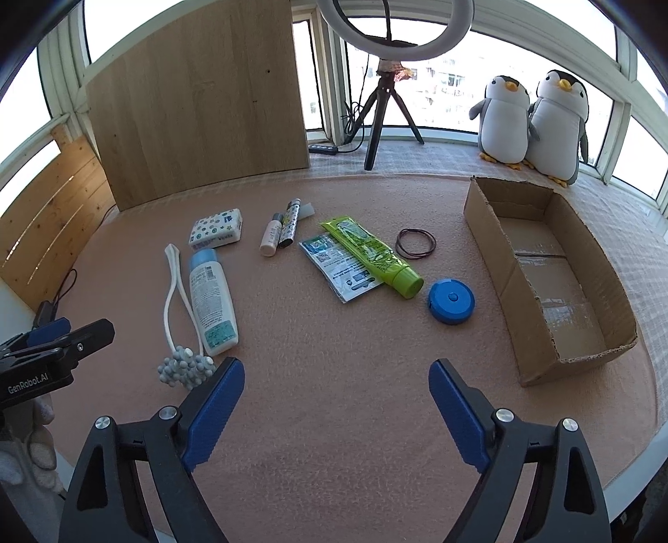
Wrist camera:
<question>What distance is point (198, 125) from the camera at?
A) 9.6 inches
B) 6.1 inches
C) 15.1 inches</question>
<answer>C</answer>
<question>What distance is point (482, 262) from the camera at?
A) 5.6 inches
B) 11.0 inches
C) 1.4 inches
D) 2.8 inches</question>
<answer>B</answer>
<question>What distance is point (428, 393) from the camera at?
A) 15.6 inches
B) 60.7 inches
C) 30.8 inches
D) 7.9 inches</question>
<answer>D</answer>
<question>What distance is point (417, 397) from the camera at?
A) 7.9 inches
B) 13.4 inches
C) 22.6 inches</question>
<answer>A</answer>
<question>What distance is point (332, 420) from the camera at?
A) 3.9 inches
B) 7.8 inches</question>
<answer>B</answer>
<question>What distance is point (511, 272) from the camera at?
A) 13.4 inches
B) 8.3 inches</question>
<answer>B</answer>
